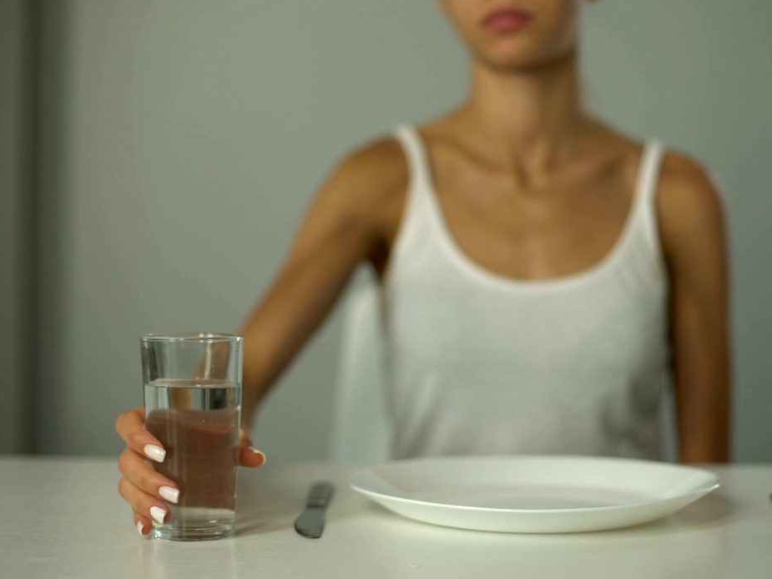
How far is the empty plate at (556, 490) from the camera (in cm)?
79.6
